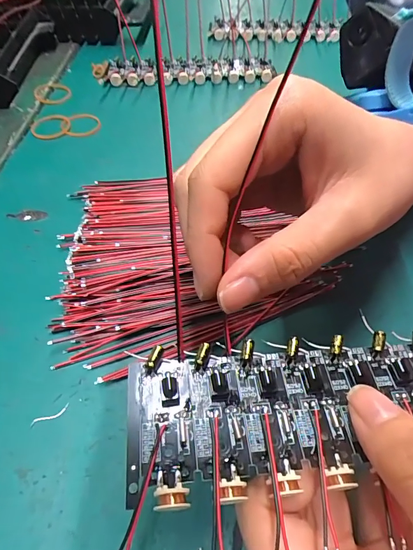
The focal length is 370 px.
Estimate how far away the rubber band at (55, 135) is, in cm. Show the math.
Opposite edges: (30, 132), (70, 122)
Actual size ≈ 3.4 cm
Apparent size = √((70 - 30)² + (132 - 122)²) = 41 px
Distance = focal length × actual size / apparent size = 370 × 3.4 / 41 = 30.7 cm
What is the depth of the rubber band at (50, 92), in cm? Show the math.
Opposite edges: (33, 94), (72, 94)
Actual size ≈ 3.5 cm
Apparent size = 72 - 33 = 39 px
Distance = focal length × actual size / apparent size = 370 × 3.5 / 39 = 33.2 cm
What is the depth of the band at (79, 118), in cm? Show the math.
Opposite edges: (69, 125), (101, 125)
Actual size ≈ 2.7 cm
Apparent size = 101 - 69 = 32 px
Distance = focal length × actual size / apparent size = 370 × 2.7 / 32 = 31.2 cm
